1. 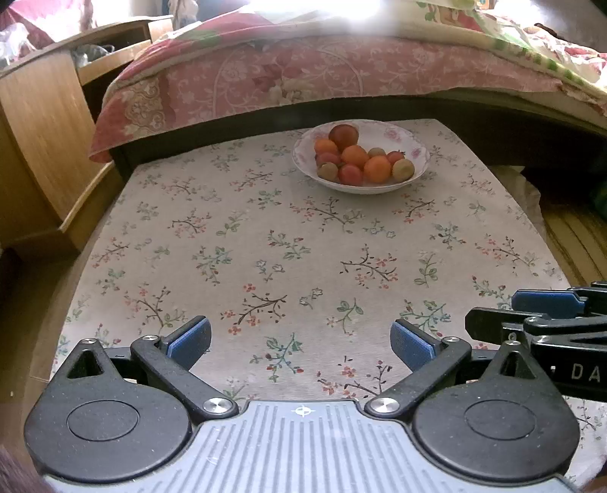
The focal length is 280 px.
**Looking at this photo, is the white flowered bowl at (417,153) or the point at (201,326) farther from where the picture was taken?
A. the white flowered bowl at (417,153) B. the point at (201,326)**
A. the white flowered bowl at (417,153)

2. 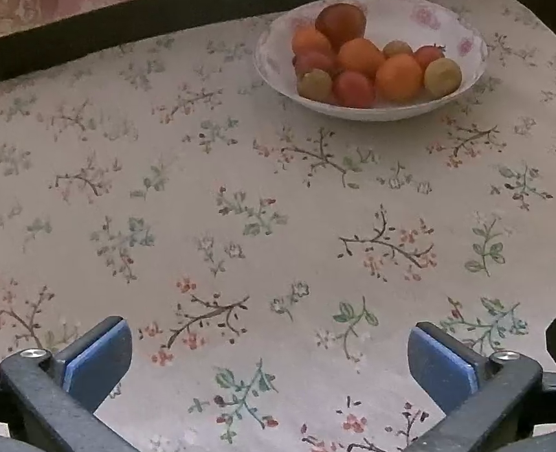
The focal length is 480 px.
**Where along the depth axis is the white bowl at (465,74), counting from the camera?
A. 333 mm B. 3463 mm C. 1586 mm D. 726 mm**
A. 333 mm

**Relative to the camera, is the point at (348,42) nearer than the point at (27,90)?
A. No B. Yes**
B. Yes

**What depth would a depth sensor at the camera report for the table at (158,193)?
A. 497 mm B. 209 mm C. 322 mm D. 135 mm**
C. 322 mm

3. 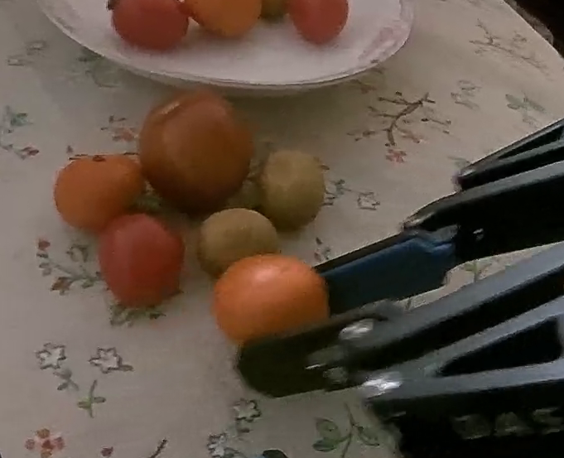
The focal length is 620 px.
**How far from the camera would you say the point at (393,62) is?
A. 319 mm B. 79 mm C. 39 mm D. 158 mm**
A. 319 mm

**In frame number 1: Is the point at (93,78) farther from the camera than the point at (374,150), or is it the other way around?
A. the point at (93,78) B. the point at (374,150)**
A. the point at (93,78)

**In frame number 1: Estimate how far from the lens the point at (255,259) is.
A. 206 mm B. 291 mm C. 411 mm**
B. 291 mm

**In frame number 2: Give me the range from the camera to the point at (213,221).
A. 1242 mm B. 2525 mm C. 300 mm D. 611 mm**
C. 300 mm

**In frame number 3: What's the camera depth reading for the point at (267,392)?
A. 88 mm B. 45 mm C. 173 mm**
C. 173 mm

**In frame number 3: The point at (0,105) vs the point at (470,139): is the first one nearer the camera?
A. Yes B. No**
A. Yes

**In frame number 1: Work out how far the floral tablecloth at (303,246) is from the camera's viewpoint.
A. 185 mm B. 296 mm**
B. 296 mm

